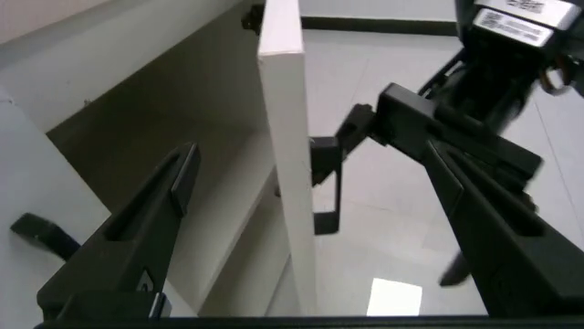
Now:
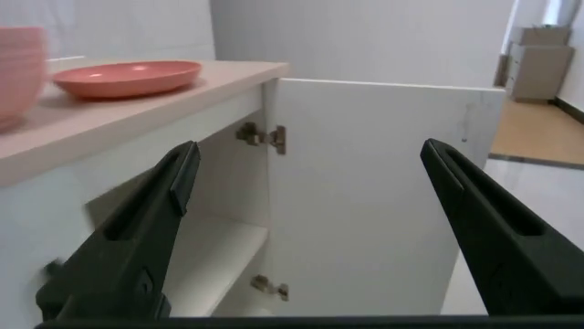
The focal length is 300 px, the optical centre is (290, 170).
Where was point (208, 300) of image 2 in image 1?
[233, 223]
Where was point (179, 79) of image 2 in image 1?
out of view
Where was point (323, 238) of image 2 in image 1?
hidden
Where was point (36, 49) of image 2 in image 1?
out of view
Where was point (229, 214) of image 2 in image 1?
[241, 128]
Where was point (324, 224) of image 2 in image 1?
hidden
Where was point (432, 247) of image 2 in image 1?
hidden
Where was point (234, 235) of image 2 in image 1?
[250, 151]
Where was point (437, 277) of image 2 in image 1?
hidden
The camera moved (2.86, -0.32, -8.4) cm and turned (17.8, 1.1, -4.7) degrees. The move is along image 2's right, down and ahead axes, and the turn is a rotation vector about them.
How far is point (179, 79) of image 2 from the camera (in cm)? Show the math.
Match in image 1: out of view, so can't triangulate
Depth by eye: about 37.2 cm
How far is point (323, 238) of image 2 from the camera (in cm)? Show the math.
Match in image 1: hidden, so can't triangulate
Depth by eye: about 68.7 cm
